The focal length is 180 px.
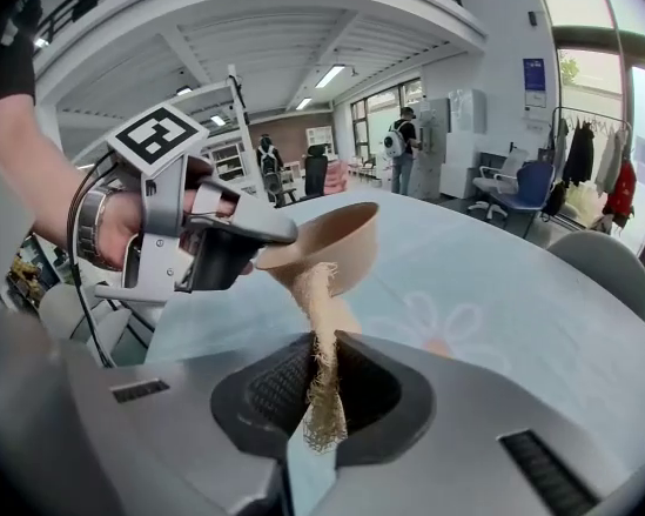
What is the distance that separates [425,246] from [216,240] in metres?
0.32

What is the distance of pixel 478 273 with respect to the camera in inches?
8.33

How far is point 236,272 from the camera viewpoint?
0.566 feet

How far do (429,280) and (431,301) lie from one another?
0.128 ft

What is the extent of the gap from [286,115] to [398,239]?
6.41m

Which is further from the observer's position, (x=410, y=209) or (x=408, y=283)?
(x=410, y=209)

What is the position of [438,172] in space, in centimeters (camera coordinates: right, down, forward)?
(204.6, -148.6, 254.7)

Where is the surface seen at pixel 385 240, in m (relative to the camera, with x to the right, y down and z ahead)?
(0.123, -0.033, 0.328)

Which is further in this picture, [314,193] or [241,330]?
[314,193]

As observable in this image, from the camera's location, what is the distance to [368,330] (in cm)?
18.9

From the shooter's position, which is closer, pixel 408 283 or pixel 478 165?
pixel 408 283

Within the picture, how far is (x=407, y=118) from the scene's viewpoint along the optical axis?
2357 mm

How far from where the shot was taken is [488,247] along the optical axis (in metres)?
0.25

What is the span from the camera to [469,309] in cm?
17.3

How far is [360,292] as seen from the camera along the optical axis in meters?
0.24

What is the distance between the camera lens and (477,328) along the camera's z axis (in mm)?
153

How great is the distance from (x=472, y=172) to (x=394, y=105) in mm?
3026

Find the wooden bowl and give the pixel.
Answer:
(335, 242)
